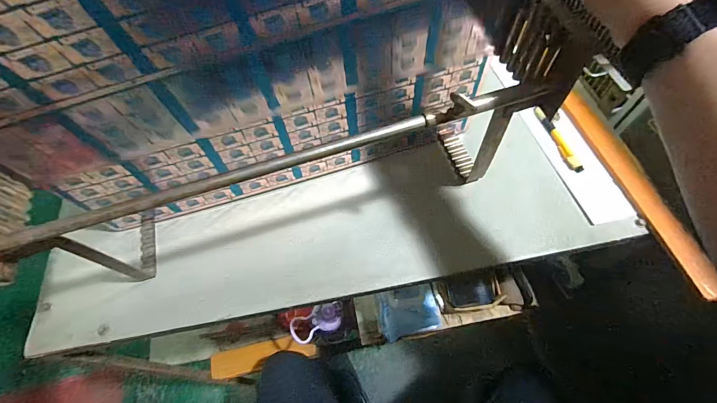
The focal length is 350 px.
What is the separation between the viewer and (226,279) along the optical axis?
0.436 m

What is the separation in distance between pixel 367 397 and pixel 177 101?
1081 mm

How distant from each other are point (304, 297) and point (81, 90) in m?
0.301

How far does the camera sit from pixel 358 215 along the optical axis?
18.79 inches

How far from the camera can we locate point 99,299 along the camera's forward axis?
43.9cm

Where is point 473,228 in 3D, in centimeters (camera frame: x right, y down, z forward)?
(15.4, 3.6, 46.6)

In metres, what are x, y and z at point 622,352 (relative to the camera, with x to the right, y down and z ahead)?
(0.400, 0.229, 0.528)

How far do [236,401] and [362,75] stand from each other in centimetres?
112.2

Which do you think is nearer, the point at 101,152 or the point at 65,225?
the point at 65,225

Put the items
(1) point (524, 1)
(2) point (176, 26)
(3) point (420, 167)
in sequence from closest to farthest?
(2) point (176, 26)
(1) point (524, 1)
(3) point (420, 167)

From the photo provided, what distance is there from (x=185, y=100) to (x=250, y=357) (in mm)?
741

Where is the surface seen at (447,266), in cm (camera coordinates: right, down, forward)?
(11.2, 8.3, 44.1)

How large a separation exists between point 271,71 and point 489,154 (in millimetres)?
265

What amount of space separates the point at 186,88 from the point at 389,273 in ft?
0.997

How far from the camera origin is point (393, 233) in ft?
1.513

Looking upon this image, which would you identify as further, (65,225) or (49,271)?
(49,271)

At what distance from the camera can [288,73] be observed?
1.080 ft

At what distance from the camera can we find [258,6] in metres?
0.263

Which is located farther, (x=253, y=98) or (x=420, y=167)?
(x=420, y=167)

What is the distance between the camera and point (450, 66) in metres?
0.401

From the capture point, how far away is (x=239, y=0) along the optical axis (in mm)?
258

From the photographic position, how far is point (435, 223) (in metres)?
0.465

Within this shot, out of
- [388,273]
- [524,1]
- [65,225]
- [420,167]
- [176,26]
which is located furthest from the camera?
[420,167]
